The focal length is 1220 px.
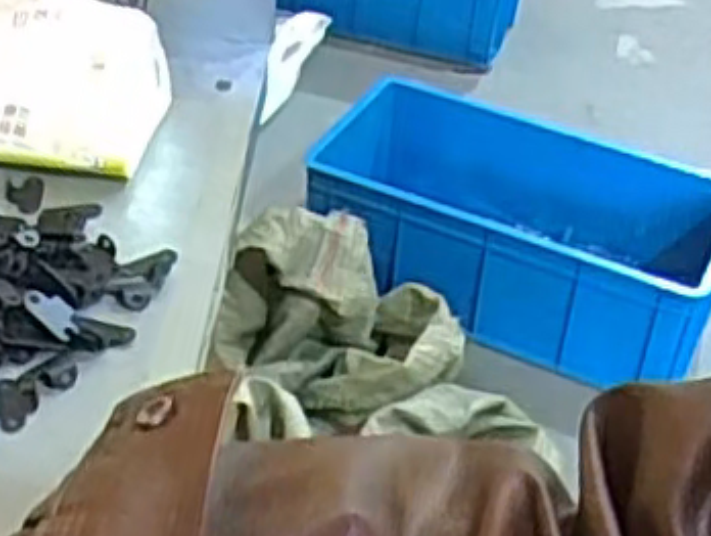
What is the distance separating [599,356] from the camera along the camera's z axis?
1.710 meters

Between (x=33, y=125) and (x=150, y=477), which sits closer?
(x=150, y=477)

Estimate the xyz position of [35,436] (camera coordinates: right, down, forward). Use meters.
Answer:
(-0.127, 0.067, 0.482)

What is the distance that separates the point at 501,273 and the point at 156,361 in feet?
3.887

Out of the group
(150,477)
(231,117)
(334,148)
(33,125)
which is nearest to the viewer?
(150,477)

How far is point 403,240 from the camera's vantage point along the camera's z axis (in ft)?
5.468

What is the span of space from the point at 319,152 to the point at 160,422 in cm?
144.0

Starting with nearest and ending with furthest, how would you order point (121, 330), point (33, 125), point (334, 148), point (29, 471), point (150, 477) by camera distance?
point (150, 477), point (29, 471), point (121, 330), point (33, 125), point (334, 148)

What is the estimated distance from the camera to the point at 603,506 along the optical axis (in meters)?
0.328

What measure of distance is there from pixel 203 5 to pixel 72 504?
0.484 m

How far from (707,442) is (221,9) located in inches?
19.51

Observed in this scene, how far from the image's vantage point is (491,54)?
2490 millimetres

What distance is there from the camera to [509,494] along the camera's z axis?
338 mm

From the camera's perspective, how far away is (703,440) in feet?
1.085

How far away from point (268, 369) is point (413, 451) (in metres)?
1.167

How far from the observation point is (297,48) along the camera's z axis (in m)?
2.190

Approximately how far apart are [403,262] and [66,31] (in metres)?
1.097

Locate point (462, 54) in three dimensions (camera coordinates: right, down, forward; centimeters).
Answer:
(21.5, -42.8, 242.1)

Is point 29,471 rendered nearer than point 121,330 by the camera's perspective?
Yes

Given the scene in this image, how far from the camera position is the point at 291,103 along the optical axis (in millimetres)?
2204

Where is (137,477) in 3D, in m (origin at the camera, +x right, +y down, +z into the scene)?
(-0.056, 0.053, 0.312)

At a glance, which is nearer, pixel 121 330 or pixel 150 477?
pixel 150 477

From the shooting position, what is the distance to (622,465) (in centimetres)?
33.6
